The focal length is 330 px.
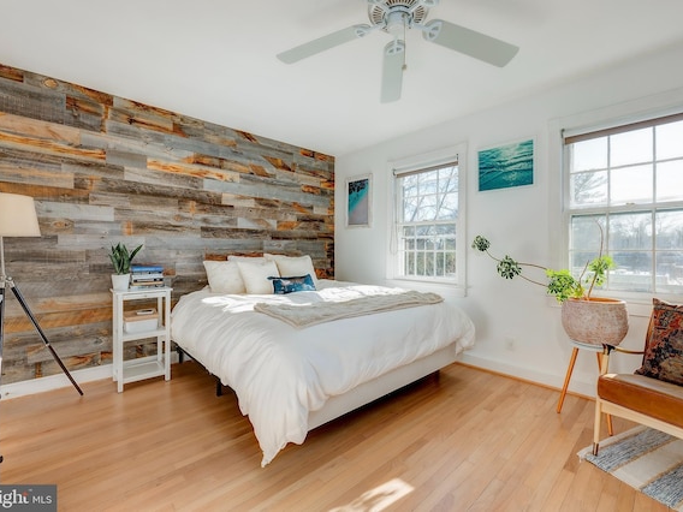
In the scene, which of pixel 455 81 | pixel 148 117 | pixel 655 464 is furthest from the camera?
pixel 148 117

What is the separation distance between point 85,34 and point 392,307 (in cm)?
265

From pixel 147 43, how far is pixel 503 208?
2.99 metres

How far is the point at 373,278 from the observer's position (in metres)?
4.17

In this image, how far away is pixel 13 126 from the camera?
8.63 ft

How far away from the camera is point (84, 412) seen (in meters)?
2.35

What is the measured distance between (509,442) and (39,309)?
351cm

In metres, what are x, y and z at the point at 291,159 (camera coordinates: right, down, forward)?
(-0.61, -1.22, 4.22)

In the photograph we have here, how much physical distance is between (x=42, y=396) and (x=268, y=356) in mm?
2173

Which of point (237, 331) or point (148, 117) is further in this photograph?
point (148, 117)

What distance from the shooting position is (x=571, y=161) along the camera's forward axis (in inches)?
104

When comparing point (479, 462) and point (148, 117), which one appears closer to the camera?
point (479, 462)

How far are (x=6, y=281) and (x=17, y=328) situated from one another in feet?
1.92

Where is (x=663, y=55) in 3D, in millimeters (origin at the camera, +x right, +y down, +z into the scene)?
(2195, -1364, 2142)

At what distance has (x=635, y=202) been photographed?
91.2 inches

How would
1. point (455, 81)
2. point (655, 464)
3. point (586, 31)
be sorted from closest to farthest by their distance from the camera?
point (655, 464)
point (586, 31)
point (455, 81)

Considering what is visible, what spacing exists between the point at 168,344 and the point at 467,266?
2768mm

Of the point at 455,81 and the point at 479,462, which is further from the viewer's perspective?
the point at 455,81

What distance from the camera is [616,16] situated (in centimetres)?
181

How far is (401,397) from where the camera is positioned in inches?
99.3

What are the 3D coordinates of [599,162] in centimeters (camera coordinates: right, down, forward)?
(203, -73, 249)

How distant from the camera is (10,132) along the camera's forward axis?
8.60 feet

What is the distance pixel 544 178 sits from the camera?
2692 millimetres
